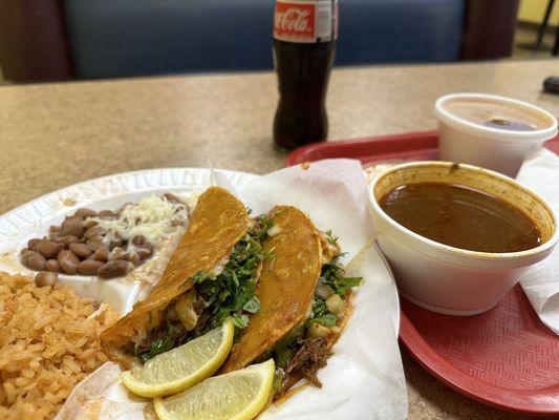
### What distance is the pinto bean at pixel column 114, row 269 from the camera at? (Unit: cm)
39.9 cm or so.

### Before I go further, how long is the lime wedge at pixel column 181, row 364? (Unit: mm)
Around 55 mm long.

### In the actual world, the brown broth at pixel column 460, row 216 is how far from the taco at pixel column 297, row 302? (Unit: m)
Estimated: 0.104 m.

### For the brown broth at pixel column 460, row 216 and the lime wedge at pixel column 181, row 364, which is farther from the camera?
The more distant is the brown broth.

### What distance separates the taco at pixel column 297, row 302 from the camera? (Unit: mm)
Close to 344 mm.

